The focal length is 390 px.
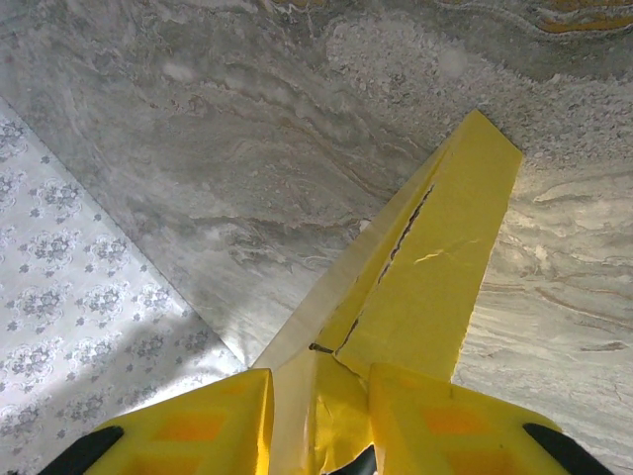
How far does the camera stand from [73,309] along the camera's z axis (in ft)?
2.051

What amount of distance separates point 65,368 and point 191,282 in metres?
0.246

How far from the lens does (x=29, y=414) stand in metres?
0.579

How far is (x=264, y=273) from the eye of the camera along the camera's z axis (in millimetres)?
422

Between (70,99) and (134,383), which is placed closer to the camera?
(70,99)

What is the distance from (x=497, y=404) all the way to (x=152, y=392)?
749 millimetres

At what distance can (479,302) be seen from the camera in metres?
0.249

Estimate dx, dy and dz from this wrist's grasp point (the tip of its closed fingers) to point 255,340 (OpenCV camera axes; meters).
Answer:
(-0.100, 0.129, 0.524)

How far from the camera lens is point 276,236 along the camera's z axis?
35.1cm

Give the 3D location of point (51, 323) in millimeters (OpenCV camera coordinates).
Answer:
(-421, 135, 606)

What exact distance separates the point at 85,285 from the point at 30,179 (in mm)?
187

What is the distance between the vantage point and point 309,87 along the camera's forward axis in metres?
0.216

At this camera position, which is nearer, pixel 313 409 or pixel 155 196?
pixel 313 409

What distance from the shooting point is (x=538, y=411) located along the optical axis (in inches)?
11.39

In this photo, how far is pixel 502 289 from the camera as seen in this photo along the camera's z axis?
230 mm

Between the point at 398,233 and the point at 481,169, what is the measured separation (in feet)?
0.176

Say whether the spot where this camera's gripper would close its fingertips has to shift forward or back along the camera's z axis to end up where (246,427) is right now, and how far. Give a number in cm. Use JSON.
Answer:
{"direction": "back", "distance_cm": 2.8}

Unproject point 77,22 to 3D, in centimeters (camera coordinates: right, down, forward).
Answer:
(-19.5, -17.5, 31.0)

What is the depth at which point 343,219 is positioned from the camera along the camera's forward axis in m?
0.276

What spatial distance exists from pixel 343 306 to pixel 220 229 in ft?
1.088

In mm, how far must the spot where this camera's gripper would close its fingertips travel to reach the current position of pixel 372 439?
17

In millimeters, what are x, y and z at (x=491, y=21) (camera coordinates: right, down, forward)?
(65, -81, 144)

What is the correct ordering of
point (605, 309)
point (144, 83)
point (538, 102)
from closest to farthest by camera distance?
1. point (538, 102)
2. point (605, 309)
3. point (144, 83)

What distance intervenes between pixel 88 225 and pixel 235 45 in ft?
1.796

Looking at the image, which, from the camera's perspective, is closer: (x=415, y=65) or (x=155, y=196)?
(x=415, y=65)

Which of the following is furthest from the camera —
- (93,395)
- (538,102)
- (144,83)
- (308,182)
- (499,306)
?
(93,395)

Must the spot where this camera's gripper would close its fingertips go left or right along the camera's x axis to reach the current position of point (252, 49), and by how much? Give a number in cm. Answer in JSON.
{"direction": "left", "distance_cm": 3.9}
